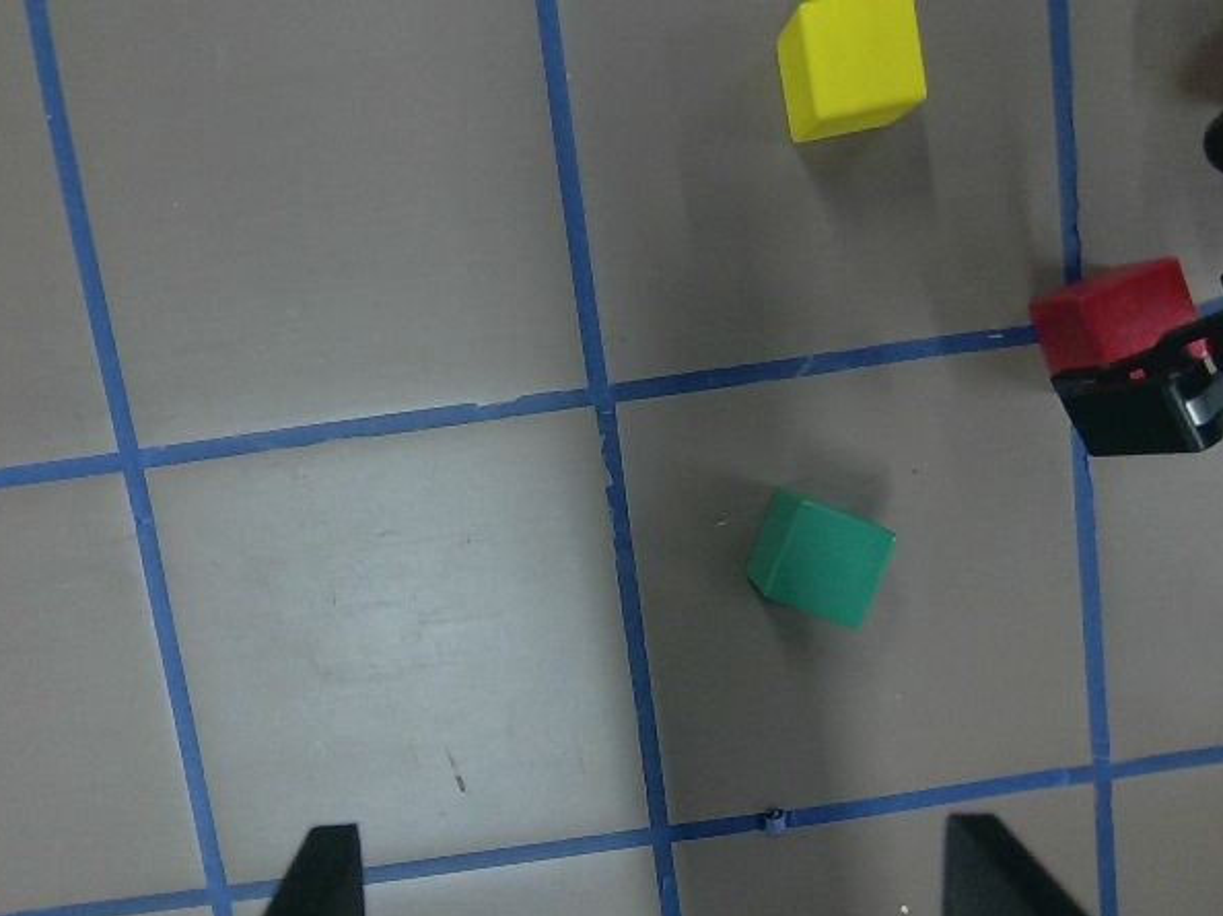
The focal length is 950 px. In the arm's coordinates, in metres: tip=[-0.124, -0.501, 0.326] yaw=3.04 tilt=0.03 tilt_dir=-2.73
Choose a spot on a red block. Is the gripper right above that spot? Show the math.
Red block: pixel (1108, 318)
Going straight down, the gripper lands at: (585, 545)
Offset right in the picture ≈ 0.235 m
Offset up in the picture ≈ 0.106 m
Picture right, in the arm's axes = (cos(yaw), sin(yaw)) = (cos(3.04), sin(3.04)) = (-0.995, 0.101)
Picture up, in the arm's axes = (-sin(yaw), cos(yaw)) = (-0.101, -0.995)
Move = offset right × picture right + offset up × picture up = 0.235 × (-0.995, 0.101) + 0.106 × (-0.101, -0.995) = (-0.245, -0.082) m
Target = tip + move = (-0.124, -0.501) + (-0.245, -0.082) = (-0.369, -0.583) m
Distance to move = √((-0.245)² + (-0.082)²) = 0.258 m
Lined up (within 0.02 m)? 0.258 ≥ 0.02, so no
